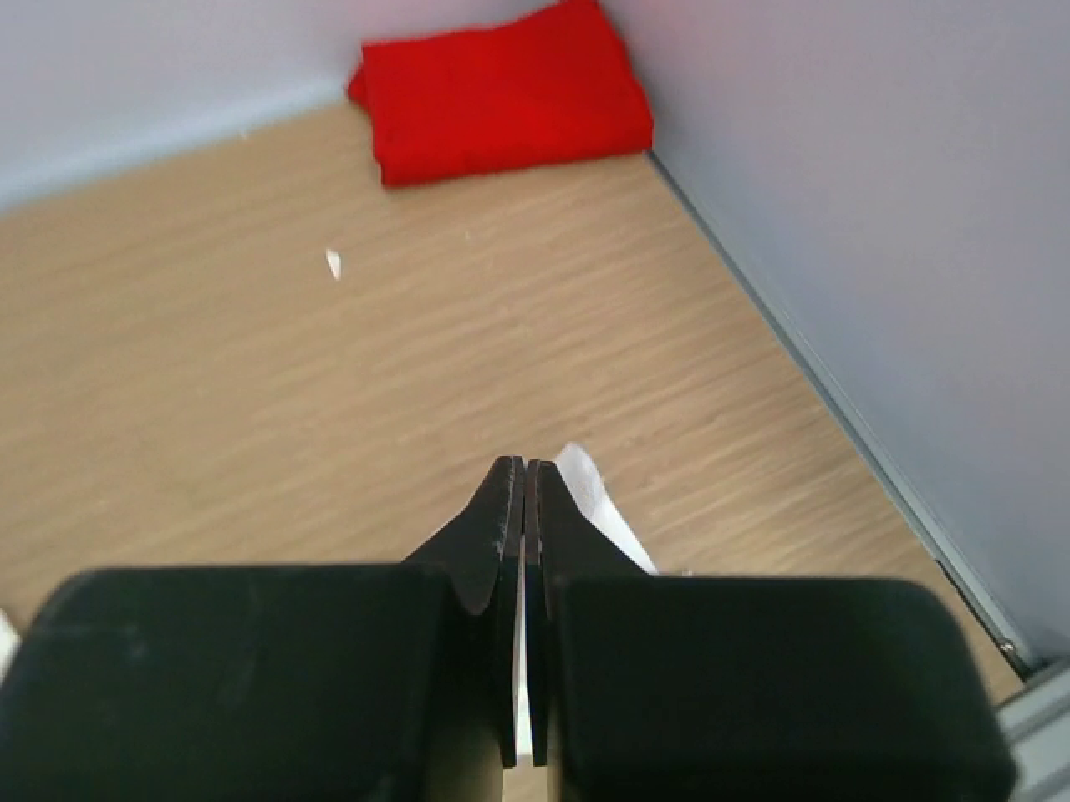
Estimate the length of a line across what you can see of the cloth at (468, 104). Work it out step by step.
True span ≈ 24.4 cm
Opposite edges: (373, 126), (629, 69)
Span in pixels = sqrt((629 - 373)^2 + (126 - 69)^2) = 262 px
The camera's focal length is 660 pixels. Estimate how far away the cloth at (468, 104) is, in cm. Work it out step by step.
Depth = focal length * true span / span in pixels = 660 * 24.4 / 262 = 61.5 cm
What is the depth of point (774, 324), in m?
0.531
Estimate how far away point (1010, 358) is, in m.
0.370
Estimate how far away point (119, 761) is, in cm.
2.9
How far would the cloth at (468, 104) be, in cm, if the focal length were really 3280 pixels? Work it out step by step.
Depth = focal length * true span / span in pixels = 3280 * 24.4 / 262 = 305.5 cm
